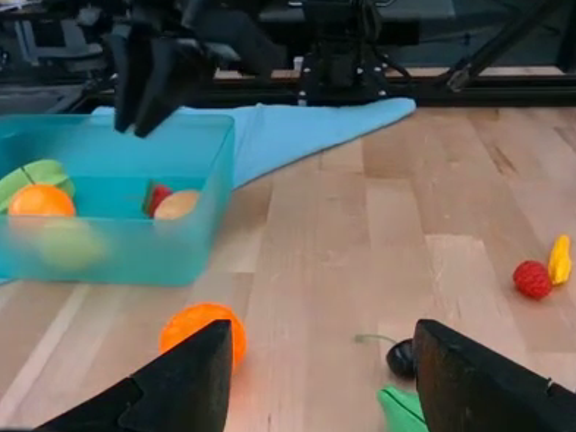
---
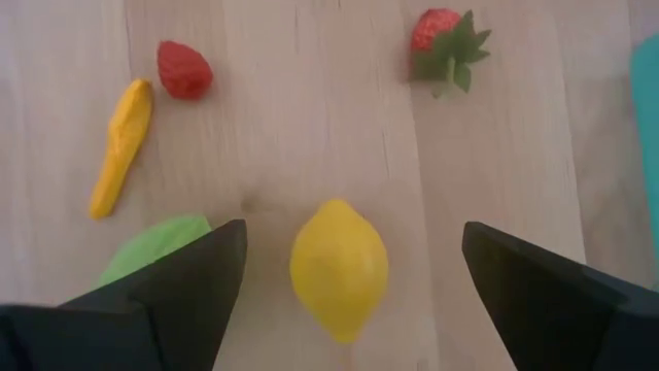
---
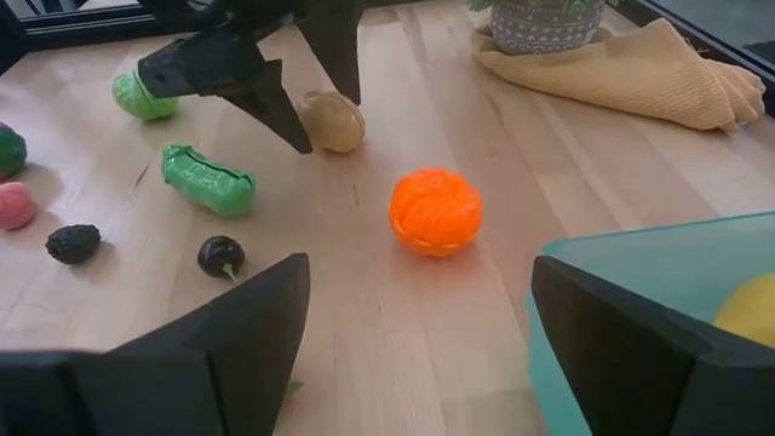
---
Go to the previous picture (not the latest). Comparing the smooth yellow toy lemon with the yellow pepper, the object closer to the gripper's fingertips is the smooth yellow toy lemon.
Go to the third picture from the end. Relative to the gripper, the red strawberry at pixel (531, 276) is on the right.
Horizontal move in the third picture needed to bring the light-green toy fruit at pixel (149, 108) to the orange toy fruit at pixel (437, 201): right.
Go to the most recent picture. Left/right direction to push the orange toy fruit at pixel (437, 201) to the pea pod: left.
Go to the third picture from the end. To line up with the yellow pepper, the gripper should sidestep right.
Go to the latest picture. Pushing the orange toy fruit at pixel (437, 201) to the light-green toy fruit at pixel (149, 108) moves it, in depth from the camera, farther
